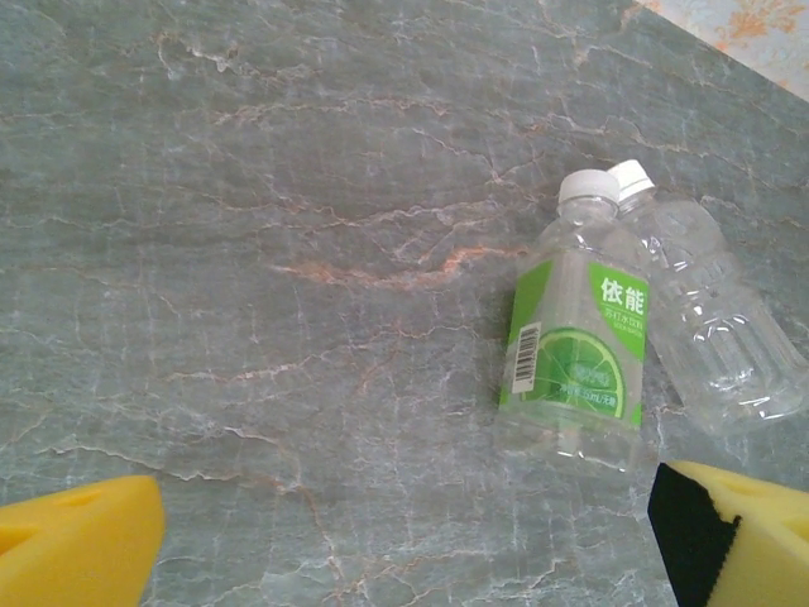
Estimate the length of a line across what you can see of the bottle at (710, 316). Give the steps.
True size ≈ 15.6 cm
Edge pixels: (631, 161), (763, 420)
Size in pixels = √((763 - 631)² + (420 - 161)²) = 291 px
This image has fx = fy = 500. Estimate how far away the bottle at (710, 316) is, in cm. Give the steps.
Depth = focal length × true size / size in pixels = 500 × 15.6 / 291 = 26.8 cm
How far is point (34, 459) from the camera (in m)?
0.194
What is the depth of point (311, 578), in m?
0.215
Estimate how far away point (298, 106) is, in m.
0.270
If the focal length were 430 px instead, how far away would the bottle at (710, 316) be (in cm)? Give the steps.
Depth = focal length × true size / size in pixels = 430 × 15.6 / 291 = 23.1 cm
